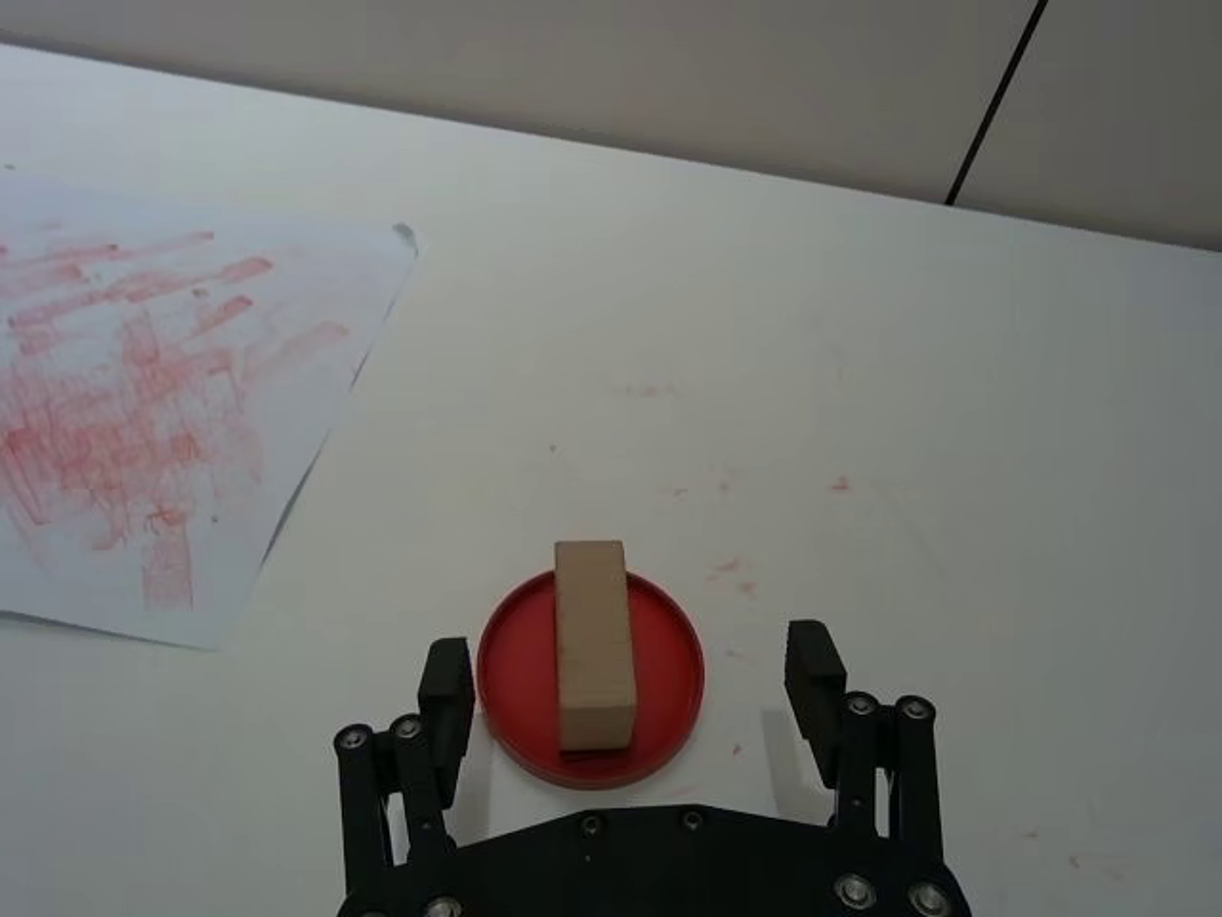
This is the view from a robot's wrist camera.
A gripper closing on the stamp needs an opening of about 2 cm.
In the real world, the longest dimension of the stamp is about 5 cm.
